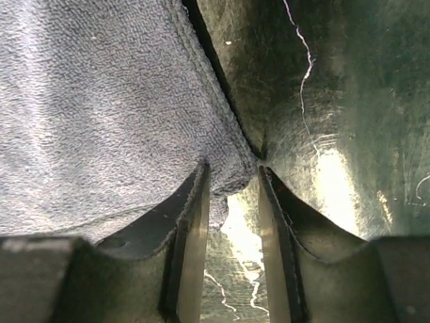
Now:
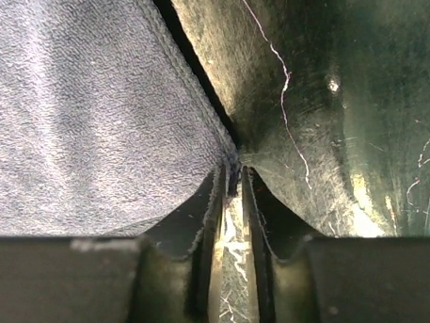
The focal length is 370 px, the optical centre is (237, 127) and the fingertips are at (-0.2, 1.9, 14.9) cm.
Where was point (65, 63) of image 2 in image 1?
[62, 37]
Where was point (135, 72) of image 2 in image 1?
[143, 50]
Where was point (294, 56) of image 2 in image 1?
[321, 43]
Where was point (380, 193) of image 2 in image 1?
[389, 186]
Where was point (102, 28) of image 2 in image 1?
[107, 0]
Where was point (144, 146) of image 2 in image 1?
[143, 130]
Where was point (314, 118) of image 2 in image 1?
[333, 108]
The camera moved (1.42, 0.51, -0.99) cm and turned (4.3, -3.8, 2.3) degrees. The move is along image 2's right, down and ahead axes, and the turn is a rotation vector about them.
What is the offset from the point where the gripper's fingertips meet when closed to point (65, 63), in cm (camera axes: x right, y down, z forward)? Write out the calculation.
Match in image 1: (62, 37)
Lens distortion: small
Corrected for the turn = (62, 37) rotated by (-4.3, 3.8, -2.3) degrees = (91, 74)
Parallax in x = 91 - 65 = 26 px
Pixels from centre = 91 - 237 = -146 px
Depth = (focal length * move right - pixels from centre * move ahead) / parallax = (370 * 1.42 - (-146) * (-0.99)) / 26 = (525.4 - 144.54) / 26 = 380.86 / 26 = 14.6 cm
Right of the camera = (x - centre x) * depth / focal length = (65 - 237) * 14.6 / 370 = -6.8 cm
Down from the camera = (y - centre y) * depth / focal length = (63 - 127) * 14.6 / 370 = -2.5 cm
Offset = (right, down, depth) - fingertips = (-6.8, -2.5, 14.6) - (-0.2, 1.9, 14.9) = (-6.6, -4.4, -0.3) cm
Between the fingers? no
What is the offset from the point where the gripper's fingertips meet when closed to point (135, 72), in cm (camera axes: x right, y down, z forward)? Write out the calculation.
Match in image 1: (143, 50)
Lens distortion: small
Corrected for the turn = (143, 50) rotated by (-4.3, 3.8, -2.3) degrees = (167, 83)
Parallax in x = 167 - 135 = 32 px
Pixels from centre = 167 - 237 = -70 px
Depth = (focal length * move right - pixels from centre * move ahead) / parallax = (370 * 1.42 - (-70) * (-0.99)) / 32 = (525.4 - 69.3) / 32 = 456.1 / 32 = 14.3 cm
Right of the camera = (x - centre x) * depth / focal length = (135 - 237) * 14.3 / 370 = -3.9 cm
Down from the camera = (y - centre y) * depth / focal length = (72 - 127) * 14.3 / 370 = -2.1 cm
Offset = (right, down, depth) - fingertips = (-3.9, -2.1, 14.3) - (-0.2, 1.9, 14.9) = (-3.7, -4.0, -0.6) cm
Between the fingers? no
